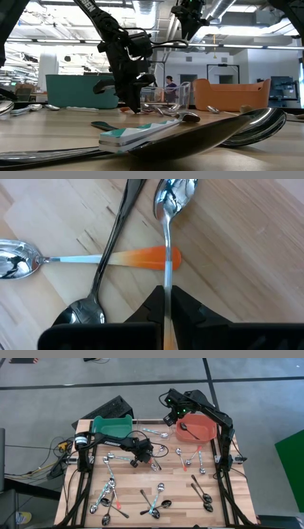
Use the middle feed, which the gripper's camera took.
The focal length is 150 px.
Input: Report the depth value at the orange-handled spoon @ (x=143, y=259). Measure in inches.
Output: 4.2 inches
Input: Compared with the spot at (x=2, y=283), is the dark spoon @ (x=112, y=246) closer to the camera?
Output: yes
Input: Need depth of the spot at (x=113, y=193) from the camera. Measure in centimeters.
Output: 11.2 centimeters
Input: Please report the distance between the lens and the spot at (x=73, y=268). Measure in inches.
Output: 4.7 inches
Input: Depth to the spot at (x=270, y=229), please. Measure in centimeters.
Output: 9.3 centimeters
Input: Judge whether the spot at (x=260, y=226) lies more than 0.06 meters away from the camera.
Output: yes
